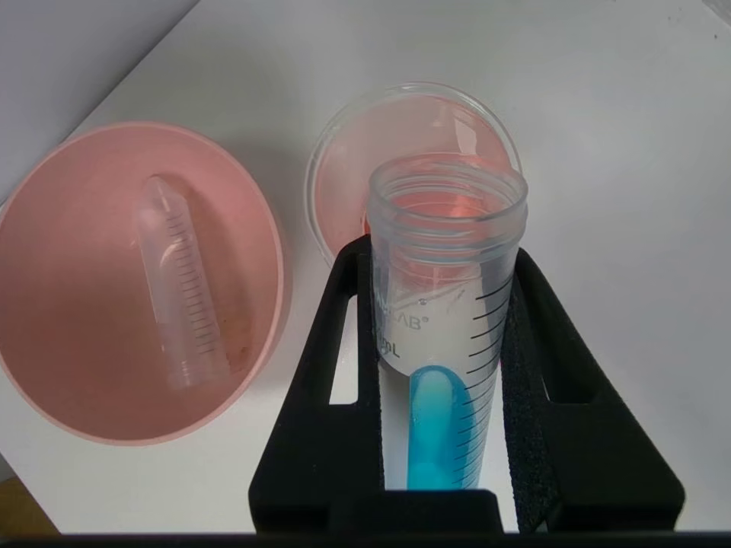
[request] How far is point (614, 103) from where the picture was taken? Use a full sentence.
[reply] Along the camera's viewing axis, point (614, 103) is 26.9cm out.
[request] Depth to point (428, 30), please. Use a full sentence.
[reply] Point (428, 30) appears at a camera distance of 29.1cm.
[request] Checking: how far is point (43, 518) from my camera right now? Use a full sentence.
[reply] Point (43, 518) has a depth from the camera of 111.1cm.
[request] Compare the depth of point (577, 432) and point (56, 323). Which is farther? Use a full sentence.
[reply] Depth comparison of point (577, 432) and point (56, 323): the farther is point (56, 323).
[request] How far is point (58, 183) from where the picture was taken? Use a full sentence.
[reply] Along the camera's viewing axis, point (58, 183) is 25.4cm out.
